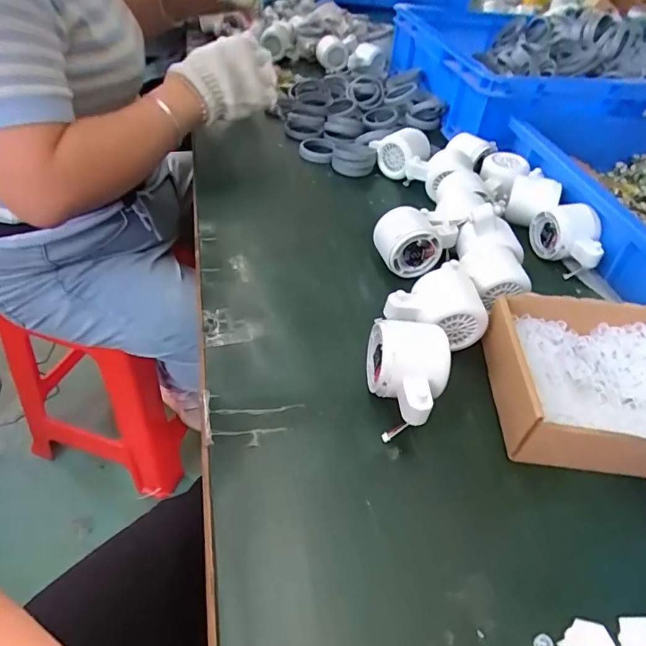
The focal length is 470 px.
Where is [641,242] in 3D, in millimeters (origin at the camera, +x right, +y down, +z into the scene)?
(311, -79, 463)

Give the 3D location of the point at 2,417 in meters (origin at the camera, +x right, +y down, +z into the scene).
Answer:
(-0.725, 0.215, 1.074)

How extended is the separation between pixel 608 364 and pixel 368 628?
291 millimetres

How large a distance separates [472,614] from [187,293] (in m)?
0.517

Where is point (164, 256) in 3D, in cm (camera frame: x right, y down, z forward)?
(-25.2, -10.5, 75.2)

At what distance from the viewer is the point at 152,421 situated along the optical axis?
3.368 feet

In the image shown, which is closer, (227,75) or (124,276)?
(227,75)

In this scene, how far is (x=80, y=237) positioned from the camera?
2.136ft

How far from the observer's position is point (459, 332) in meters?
0.404

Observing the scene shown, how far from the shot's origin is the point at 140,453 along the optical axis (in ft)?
3.386

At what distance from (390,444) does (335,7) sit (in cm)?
110.6

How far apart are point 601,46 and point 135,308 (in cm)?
87.8

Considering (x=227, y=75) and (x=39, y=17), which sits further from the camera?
(x=227, y=75)

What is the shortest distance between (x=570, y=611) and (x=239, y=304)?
0.329 m

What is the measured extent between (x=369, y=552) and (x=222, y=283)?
0.274m

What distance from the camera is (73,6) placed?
20.03 inches

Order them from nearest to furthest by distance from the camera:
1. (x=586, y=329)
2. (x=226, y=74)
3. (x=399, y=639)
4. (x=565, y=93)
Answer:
(x=399, y=639) < (x=586, y=329) < (x=226, y=74) < (x=565, y=93)

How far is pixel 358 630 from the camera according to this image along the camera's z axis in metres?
0.265

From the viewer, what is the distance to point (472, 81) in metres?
0.700

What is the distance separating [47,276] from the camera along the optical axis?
2.158 feet

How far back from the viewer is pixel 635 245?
46.6 centimetres

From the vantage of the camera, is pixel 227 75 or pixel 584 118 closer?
pixel 227 75

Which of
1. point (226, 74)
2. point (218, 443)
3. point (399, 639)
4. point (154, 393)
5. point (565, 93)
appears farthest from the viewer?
point (154, 393)
